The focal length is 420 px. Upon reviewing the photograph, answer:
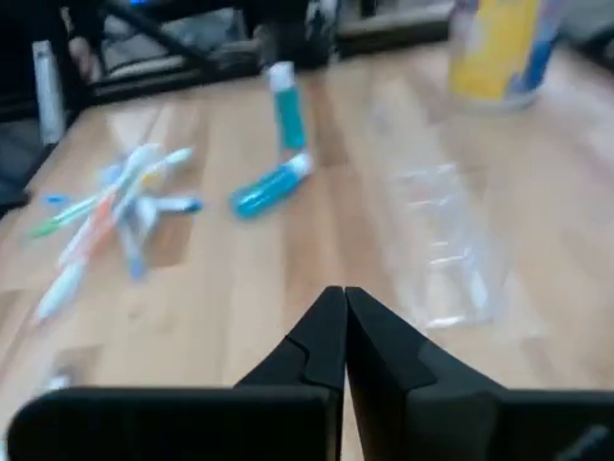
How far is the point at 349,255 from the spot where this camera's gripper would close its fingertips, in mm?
237

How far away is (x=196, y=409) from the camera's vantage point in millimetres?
35

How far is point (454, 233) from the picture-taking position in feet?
1.135

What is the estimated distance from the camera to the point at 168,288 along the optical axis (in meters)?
0.348

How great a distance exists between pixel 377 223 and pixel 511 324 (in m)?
0.137

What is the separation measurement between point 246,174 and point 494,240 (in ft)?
0.855

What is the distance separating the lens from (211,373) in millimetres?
283

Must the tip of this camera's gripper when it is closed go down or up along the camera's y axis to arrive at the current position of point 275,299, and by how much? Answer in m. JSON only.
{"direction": "down", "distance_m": 0.034}

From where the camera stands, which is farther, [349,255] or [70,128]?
[70,128]

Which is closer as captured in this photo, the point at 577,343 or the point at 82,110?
the point at 577,343

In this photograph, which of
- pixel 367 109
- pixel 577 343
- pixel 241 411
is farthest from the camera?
pixel 367 109

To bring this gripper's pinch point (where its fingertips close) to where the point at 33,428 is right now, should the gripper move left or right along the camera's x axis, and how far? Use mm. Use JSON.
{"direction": "left", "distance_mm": 34}

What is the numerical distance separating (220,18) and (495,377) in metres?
1.026

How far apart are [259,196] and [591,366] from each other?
28.7 centimetres

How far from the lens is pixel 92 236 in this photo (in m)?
0.407

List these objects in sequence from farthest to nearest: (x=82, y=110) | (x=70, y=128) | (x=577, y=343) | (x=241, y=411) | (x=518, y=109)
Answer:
(x=82, y=110) > (x=70, y=128) > (x=518, y=109) > (x=577, y=343) > (x=241, y=411)

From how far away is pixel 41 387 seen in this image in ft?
0.962

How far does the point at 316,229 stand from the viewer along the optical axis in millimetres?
375

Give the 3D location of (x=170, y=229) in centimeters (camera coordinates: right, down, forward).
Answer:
(-13.4, -0.1, 40.7)

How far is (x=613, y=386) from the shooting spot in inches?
9.37

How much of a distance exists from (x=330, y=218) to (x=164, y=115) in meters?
0.359

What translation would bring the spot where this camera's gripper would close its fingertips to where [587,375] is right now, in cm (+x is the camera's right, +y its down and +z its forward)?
(15.6, 6.7, 13.5)

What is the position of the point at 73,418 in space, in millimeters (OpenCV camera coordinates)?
(-20, 16, 36)

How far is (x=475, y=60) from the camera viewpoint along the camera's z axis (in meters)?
0.450

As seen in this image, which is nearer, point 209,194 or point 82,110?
point 209,194

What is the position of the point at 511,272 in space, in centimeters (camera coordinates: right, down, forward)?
(15.2, 3.1, 30.9)

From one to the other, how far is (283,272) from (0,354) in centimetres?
23.1
